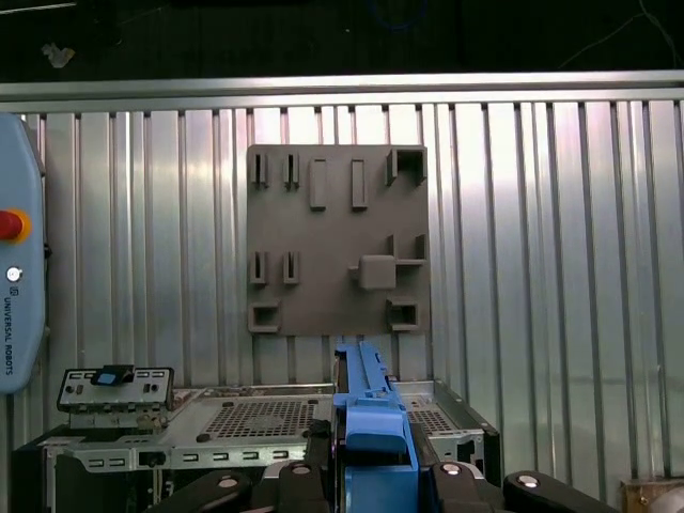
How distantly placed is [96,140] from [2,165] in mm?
94

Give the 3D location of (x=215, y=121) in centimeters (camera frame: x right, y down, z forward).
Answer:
(-14.7, -16.3, 48.9)

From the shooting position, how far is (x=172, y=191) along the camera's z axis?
1.589 ft

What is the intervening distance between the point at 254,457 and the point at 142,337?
242mm

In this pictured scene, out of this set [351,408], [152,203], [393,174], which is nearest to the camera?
[351,408]

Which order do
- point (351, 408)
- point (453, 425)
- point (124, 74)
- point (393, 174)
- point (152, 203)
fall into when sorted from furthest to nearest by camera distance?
point (124, 74), point (152, 203), point (393, 174), point (453, 425), point (351, 408)

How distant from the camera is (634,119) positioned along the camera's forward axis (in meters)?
0.509

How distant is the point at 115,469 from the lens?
0.304 metres

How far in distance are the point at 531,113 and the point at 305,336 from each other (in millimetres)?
377

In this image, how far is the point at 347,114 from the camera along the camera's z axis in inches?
19.49

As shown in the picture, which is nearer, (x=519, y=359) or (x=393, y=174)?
(x=393, y=174)

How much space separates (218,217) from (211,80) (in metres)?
0.160

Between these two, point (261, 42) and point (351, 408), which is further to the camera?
point (261, 42)

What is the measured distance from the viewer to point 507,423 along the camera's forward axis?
0.491m

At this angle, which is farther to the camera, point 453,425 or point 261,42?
point 261,42

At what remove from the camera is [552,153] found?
50.4 centimetres

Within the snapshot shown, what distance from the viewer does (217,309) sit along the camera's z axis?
0.481 metres

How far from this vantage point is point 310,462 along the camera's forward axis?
11.5cm

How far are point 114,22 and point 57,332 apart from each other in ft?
4.017

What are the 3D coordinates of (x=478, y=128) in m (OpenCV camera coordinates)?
(0.162, -0.159, 0.502)

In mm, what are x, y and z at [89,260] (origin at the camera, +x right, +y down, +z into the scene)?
(-289, -2, 478)

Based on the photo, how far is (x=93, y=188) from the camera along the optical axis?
0.481 metres

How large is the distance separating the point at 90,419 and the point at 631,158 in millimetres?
638
